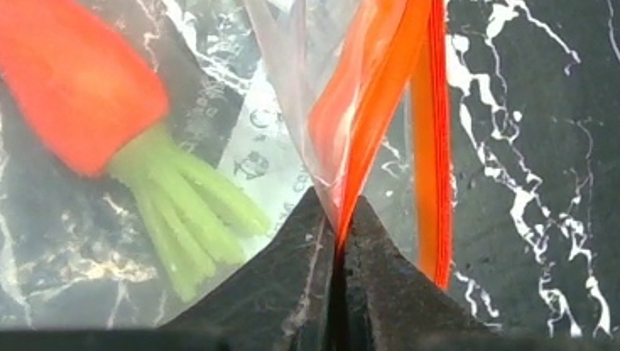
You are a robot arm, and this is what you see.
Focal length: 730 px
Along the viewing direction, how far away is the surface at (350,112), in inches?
~5.0 inches.

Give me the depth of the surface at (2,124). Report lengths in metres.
~0.262 metres.

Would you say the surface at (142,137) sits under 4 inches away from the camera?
No.

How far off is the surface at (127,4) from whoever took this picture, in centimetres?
~27.5 centimetres.

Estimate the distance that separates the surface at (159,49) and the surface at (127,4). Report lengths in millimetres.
~21 millimetres.

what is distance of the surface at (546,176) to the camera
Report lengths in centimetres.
~33.4 centimetres.

